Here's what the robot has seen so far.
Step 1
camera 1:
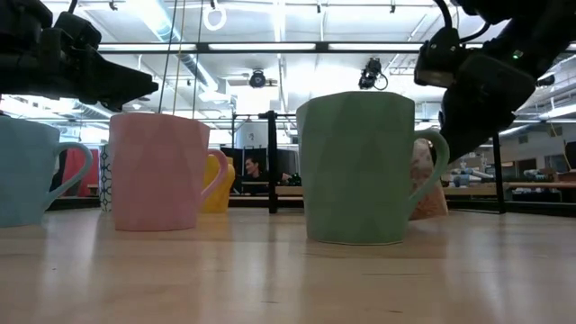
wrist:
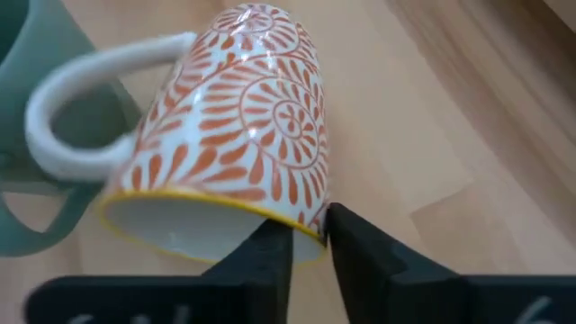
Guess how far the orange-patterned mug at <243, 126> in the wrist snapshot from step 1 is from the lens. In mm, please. 87 millimeters
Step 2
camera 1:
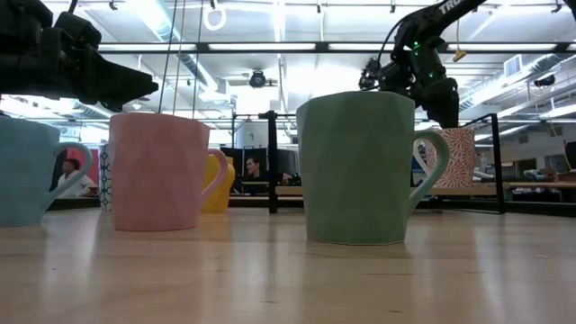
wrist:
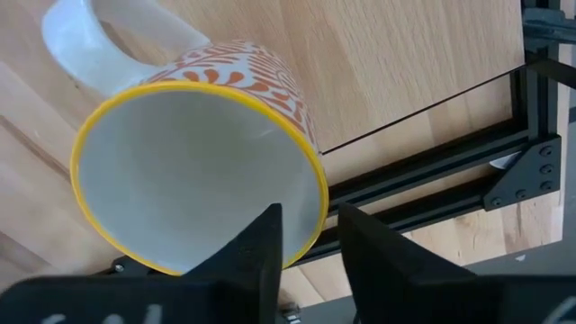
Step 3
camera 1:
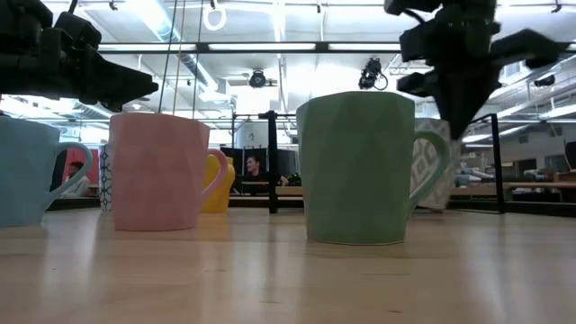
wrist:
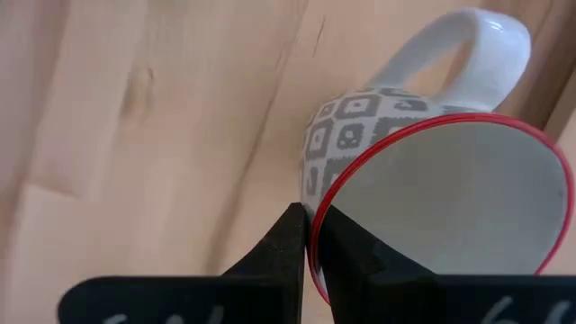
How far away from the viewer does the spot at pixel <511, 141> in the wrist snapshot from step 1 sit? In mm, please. 181 millimeters
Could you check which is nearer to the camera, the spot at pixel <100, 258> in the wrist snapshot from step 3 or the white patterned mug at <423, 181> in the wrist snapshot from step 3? the white patterned mug at <423, 181> in the wrist snapshot from step 3
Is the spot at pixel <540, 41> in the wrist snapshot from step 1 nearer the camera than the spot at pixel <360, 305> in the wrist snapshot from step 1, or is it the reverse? the spot at pixel <360, 305> in the wrist snapshot from step 1
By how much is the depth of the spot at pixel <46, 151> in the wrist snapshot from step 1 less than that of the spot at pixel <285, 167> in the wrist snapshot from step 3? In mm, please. 118 millimeters
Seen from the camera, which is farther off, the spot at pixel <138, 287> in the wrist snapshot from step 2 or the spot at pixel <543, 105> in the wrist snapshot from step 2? the spot at pixel <543, 105> in the wrist snapshot from step 2
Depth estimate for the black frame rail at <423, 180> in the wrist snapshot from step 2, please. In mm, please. 257 millimeters
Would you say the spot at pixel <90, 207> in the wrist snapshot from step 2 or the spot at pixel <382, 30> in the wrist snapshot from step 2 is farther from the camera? the spot at pixel <382, 30> in the wrist snapshot from step 2
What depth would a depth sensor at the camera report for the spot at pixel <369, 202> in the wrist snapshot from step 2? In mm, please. 273 millimeters
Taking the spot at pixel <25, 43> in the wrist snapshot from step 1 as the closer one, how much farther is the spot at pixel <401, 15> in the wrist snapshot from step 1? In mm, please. 128 millimeters
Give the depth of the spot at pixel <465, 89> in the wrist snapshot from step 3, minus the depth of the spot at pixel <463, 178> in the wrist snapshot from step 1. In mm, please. -70 millimeters
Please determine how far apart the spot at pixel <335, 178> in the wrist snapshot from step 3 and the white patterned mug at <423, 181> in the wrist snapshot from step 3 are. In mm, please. 39 millimeters
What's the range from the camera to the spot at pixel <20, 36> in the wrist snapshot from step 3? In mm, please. 169 millimeters
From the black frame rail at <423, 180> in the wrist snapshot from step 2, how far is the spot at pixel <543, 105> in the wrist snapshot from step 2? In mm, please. 102 millimeters
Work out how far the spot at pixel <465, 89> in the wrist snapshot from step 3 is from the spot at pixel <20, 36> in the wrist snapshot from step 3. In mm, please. 236 millimeters
